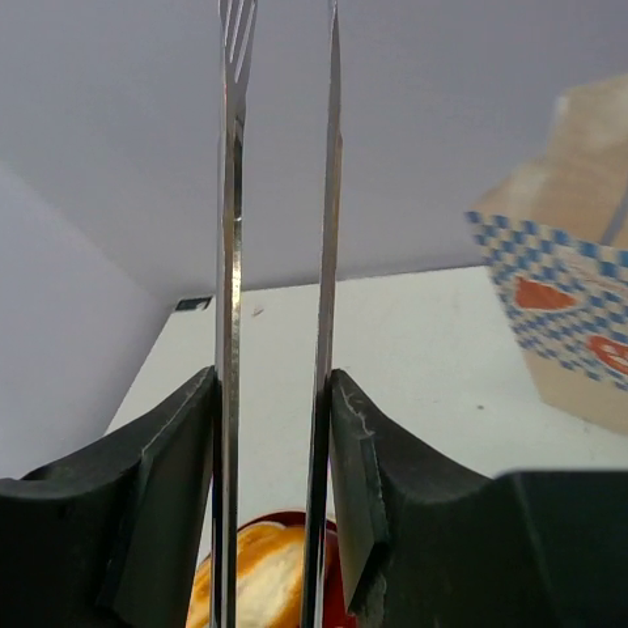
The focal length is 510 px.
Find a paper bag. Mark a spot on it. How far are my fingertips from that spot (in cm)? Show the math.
Where the fingertips would meet: at (274, 379), depth ≈ 14.9 cm
Paper bag: at (623, 255), depth ≈ 29.8 cm
Ahead = object depth - fingertip depth = 29.8 - 14.9 = 14.9 cm
Right of the fingertips ≈ 19.9 cm
Down from the fingertips ≈ -5.5 cm
Straight-line distance = sqrt(ahead^2 + right^2 + down^2) = sqrt(14.9^2 + 19.9^2 + (-5.5)^2) = 25.5 cm
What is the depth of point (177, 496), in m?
0.095
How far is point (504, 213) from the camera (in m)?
0.385
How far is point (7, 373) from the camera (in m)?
0.910
